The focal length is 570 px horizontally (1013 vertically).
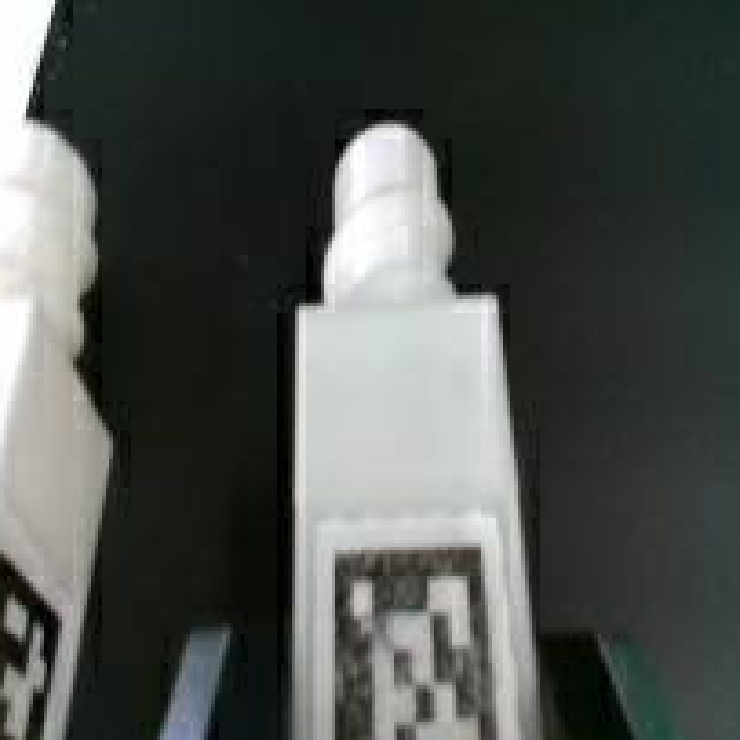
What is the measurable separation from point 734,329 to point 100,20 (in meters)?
0.153

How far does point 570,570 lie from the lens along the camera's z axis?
0.104m

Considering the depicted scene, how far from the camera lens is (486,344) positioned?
77 mm

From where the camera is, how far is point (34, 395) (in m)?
0.087

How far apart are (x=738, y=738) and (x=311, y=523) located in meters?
0.077

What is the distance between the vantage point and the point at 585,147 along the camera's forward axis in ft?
0.434

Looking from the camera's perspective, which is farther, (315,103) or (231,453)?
(315,103)

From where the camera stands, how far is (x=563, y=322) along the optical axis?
0.392 ft

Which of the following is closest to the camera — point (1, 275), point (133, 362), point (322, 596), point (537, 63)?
point (322, 596)

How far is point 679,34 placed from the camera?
14.2 cm

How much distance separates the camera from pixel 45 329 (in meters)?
0.089

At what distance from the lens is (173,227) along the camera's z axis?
0.128m

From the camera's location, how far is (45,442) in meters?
0.090

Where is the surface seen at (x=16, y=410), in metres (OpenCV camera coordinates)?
(-0.051, 0.003, 0.083)

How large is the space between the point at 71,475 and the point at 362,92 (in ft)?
0.260

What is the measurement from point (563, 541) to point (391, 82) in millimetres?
72

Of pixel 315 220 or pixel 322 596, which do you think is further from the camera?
pixel 315 220

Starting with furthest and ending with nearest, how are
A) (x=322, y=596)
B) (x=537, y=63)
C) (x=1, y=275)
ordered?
(x=537, y=63) > (x=1, y=275) > (x=322, y=596)

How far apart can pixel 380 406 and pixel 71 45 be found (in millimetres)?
114

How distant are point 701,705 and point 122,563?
10.2cm

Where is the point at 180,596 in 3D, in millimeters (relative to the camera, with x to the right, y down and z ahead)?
(-34, 23, 104)

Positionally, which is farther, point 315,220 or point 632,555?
point 315,220

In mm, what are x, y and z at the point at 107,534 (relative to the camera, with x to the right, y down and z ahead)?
(-49, 17, 108)
